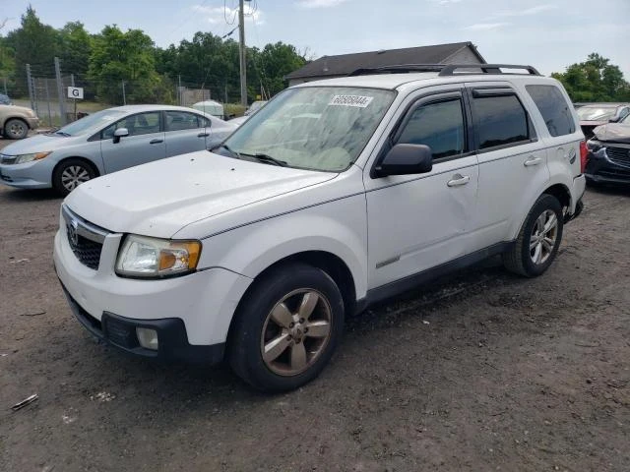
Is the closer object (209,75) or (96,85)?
(96,85)

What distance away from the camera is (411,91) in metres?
3.73

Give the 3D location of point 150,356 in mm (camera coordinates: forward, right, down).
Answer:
(2779, -862, 630)

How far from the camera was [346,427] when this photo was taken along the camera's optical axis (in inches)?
113

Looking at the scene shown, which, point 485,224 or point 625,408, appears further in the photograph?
point 485,224

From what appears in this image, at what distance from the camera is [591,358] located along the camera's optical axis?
3654mm

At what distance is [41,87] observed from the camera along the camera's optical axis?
20562mm

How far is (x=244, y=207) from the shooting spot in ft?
9.41

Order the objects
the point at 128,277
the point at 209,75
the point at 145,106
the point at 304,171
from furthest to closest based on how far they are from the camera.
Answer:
1. the point at 209,75
2. the point at 145,106
3. the point at 304,171
4. the point at 128,277

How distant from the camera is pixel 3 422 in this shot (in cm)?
294

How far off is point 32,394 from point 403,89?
308 cm

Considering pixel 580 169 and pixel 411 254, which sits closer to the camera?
pixel 411 254

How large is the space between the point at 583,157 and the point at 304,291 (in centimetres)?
368

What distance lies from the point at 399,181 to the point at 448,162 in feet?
1.93

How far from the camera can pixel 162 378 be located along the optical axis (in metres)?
3.38

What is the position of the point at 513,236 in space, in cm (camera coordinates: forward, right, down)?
(466, 174, 0)

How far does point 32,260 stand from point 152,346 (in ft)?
11.5

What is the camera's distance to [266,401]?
312cm

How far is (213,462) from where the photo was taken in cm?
262

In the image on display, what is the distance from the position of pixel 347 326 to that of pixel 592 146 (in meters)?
7.89

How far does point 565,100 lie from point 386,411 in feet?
12.4

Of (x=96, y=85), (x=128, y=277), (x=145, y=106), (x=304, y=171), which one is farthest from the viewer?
(x=96, y=85)

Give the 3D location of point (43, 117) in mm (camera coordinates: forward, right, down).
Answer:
(21812, -11126, -4866)
